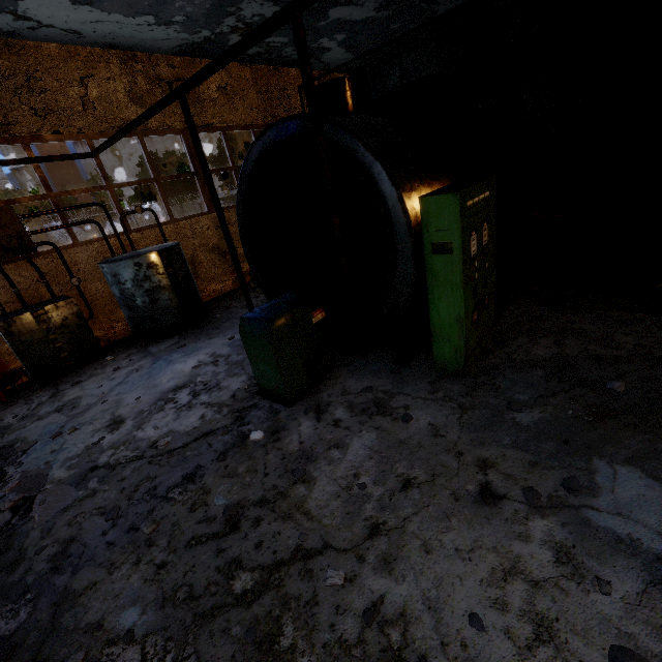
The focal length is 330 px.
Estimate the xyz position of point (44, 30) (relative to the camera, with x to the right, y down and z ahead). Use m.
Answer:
(-6.13, -6.44, 7.09)

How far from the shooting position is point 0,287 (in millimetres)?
7453

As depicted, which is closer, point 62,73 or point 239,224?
point 239,224

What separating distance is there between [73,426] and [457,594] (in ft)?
20.0

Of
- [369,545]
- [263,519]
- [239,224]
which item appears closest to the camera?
[369,545]

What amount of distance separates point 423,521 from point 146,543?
2.72 metres

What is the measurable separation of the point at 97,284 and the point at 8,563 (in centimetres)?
713

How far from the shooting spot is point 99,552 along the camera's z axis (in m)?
3.31

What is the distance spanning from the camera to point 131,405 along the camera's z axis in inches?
230

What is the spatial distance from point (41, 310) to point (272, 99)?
10392 millimetres

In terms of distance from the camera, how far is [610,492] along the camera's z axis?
2822 millimetres

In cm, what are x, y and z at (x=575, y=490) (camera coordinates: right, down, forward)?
(212, 139, 287)

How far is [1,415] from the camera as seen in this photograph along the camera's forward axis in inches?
259

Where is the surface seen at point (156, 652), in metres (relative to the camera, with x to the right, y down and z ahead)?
(-1.29, 2.39, 2.46)

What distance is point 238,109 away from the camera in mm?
11266

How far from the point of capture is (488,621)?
7.32ft

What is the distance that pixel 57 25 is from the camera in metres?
7.02

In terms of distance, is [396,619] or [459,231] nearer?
[396,619]

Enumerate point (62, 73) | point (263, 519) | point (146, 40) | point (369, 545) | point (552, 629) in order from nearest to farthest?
point (552, 629), point (369, 545), point (263, 519), point (62, 73), point (146, 40)

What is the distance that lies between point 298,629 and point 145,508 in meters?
2.26

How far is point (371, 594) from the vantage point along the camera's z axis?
2.51 metres

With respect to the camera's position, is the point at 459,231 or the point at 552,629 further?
the point at 459,231

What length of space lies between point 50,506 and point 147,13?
9745mm
